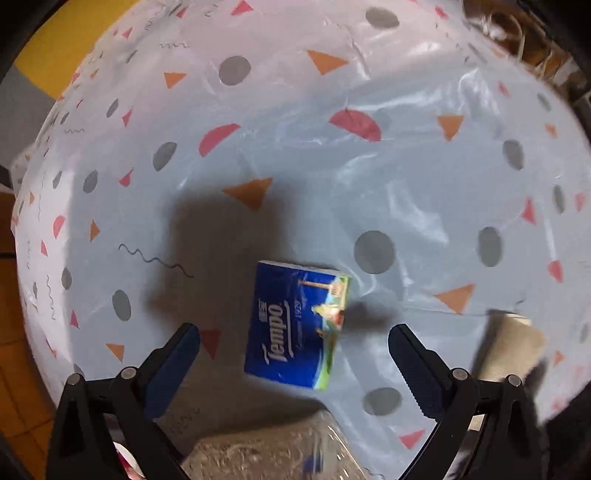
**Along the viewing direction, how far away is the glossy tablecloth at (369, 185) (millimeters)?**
about 140 millimeters

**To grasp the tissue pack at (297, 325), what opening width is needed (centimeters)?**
about 5.1 centimeters

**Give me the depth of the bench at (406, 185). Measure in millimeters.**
about 137 millimeters

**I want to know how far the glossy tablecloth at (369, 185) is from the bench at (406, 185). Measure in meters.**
about 0.027 meters

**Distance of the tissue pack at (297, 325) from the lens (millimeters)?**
about 122 millimeters

